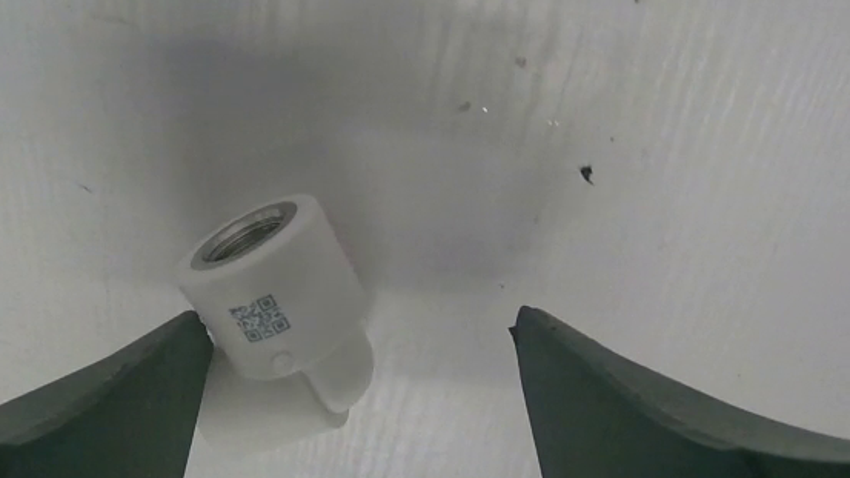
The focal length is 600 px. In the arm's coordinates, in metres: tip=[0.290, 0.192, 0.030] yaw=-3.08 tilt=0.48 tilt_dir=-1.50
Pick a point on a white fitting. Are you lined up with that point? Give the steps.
White fitting: at (271, 285)
Going straight down, the gripper lands at: (362, 321)
Error right in the image: about -0.019 m
Error up in the image: about 0.019 m
Image right, in the arm's axes = (cos(yaw), sin(yaw)) = (cos(-3.08), sin(-3.08)) = (-0.998, -0.062)
Image up, in the arm's axes = (-sin(yaw), cos(yaw)) = (0.062, -0.998)
Move = error right * image right + error up * image up = -0.019 * (-0.998, -0.062) + 0.019 * (0.062, -0.998) = (0.020, -0.018) m
New position = tip + move = (0.290, 0.192) + (0.020, -0.018) = (0.310, 0.174) m
Length of the move = sqrt(0.020^2 + (-0.018)^2) = 0.027 m
Lined up (within 0.02 m)? 0.027 >= 0.02, so no
